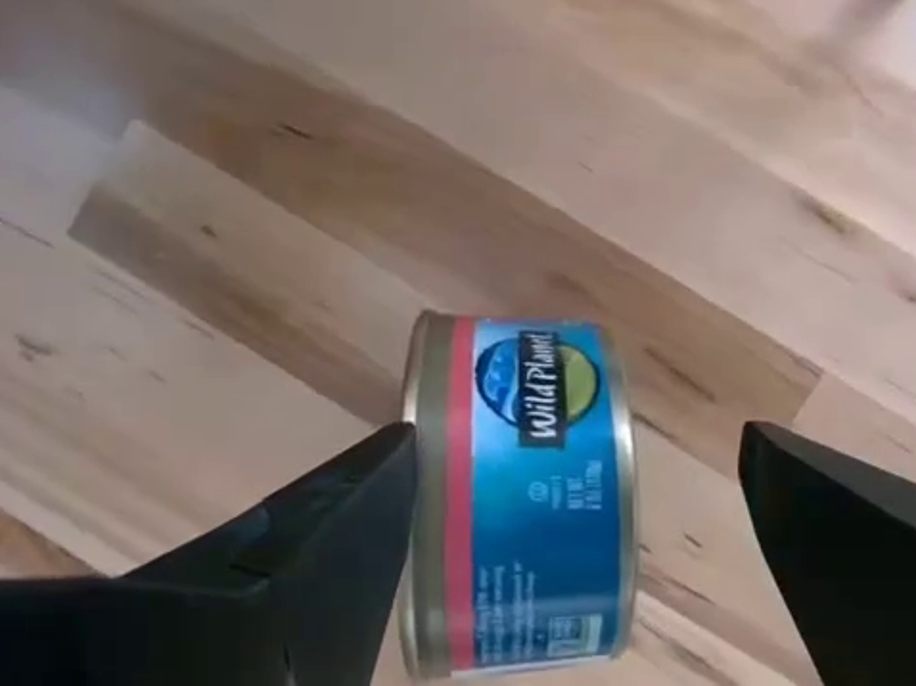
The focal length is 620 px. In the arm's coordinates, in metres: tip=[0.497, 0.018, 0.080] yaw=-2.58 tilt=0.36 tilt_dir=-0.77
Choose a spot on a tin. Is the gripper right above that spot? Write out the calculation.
Tin: at (518, 589)
Where the gripper would land: (589, 441)
Offset right in the image: about -0.012 m
Offset up in the image: about -0.025 m
Image right, in the arm's axes = (cos(yaw), sin(yaw)) = (cos(-2.58), sin(-2.58)) = (-0.846, -0.533)
Image up, in the arm's axes = (-sin(yaw), cos(yaw)) = (0.533, -0.846)
Move = offset right * image right + offset up * image up = -0.012 * (-0.846, -0.533) + (-0.025) * (0.533, -0.846) = (-0.003, 0.028) m
New position = tip + move = (0.497, 0.018) + (-0.003, 0.028) = (0.494, 0.046) m
Length of the move = sqrt((-0.003)^2 + 0.028^2) = 0.028 m
Lined up (within 0.02 m)? 0.028 >= 0.02, so no
